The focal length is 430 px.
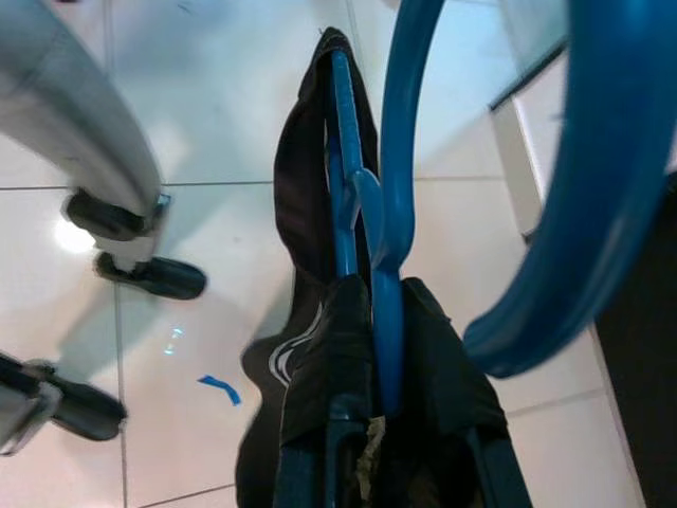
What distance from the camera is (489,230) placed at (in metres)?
0.900

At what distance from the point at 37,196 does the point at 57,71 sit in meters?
0.522

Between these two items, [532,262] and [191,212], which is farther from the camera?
[191,212]

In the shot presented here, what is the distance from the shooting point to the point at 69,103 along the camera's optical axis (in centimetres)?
27.7

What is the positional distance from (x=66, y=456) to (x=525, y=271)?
0.753 m

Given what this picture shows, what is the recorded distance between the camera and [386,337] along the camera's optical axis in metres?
0.077

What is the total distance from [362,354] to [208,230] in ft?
2.352

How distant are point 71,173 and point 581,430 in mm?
955

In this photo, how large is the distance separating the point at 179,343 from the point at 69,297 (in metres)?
0.181

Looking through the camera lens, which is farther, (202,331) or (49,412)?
(202,331)

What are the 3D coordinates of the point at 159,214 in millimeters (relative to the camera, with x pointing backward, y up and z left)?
(-444, 33, 188)

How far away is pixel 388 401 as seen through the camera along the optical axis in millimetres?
73

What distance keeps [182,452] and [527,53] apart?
113.8cm

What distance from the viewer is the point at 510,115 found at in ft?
3.243

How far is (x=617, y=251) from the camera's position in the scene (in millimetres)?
60

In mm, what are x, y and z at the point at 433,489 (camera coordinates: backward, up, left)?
(-66, -38, -15)

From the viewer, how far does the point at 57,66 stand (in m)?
0.260

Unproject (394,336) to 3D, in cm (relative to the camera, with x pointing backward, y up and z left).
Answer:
(-7.8, -1.6, -1.0)

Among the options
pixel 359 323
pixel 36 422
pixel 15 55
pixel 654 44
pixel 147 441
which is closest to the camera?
pixel 654 44

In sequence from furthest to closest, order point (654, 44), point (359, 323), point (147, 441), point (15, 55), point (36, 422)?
point (147, 441)
point (36, 422)
point (15, 55)
point (359, 323)
point (654, 44)

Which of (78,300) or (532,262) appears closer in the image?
(532,262)

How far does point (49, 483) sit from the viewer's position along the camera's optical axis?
0.600 metres

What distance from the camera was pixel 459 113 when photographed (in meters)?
0.957
